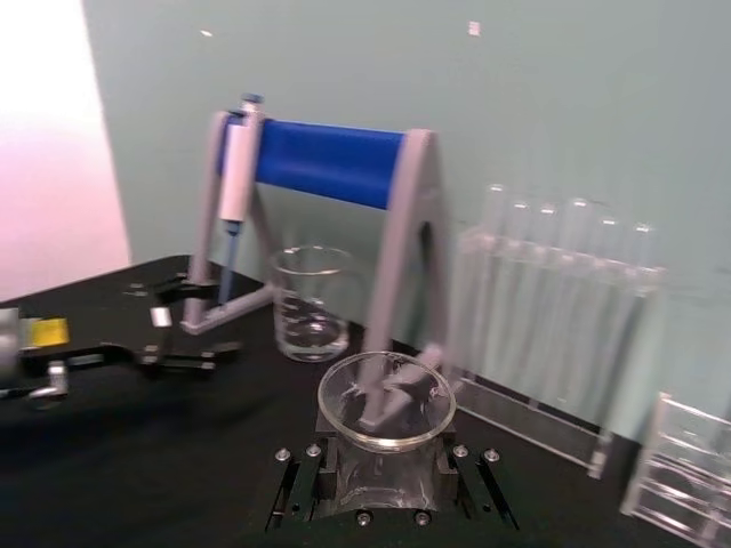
estimated depth of the point at [271, 42] ... 566 mm
nearest to cam (the point at [83, 166]|the point at [697, 461]) ... the point at [697, 461]
greater camera distance (the point at [271, 399], the point at [647, 226]) ... the point at [271, 399]
closest between the point at [22, 292] and the point at [353, 145] ... the point at [353, 145]
the point at [353, 145]–the point at [647, 226] distance ... 261 mm
the point at [22, 292] to the point at [271, 42] straight line ... 730 mm
